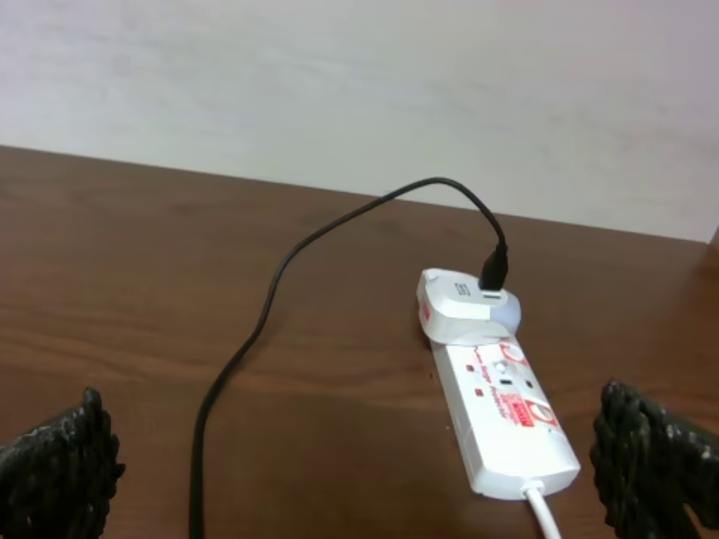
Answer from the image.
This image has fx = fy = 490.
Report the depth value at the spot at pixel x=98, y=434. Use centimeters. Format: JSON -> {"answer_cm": 8.7}
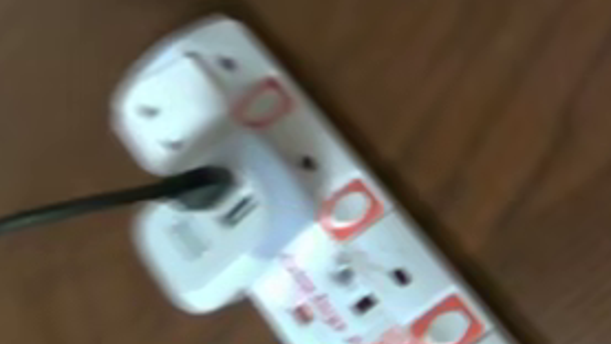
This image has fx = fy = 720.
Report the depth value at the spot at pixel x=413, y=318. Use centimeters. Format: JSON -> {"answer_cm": 26.8}
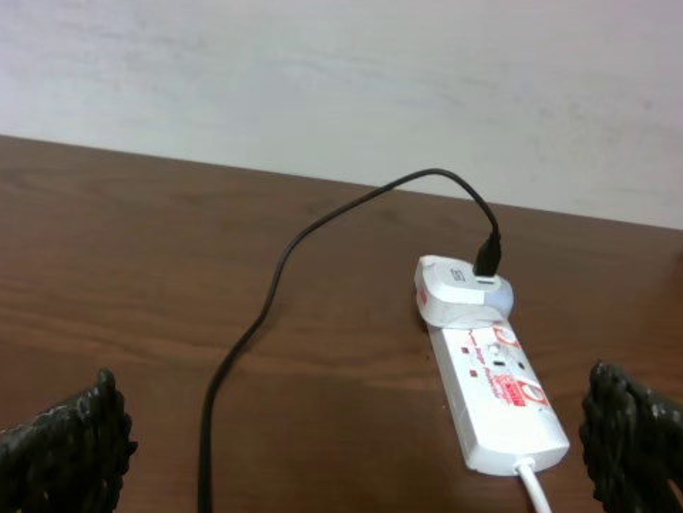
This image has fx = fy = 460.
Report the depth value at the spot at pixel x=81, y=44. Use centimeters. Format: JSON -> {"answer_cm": 52.3}
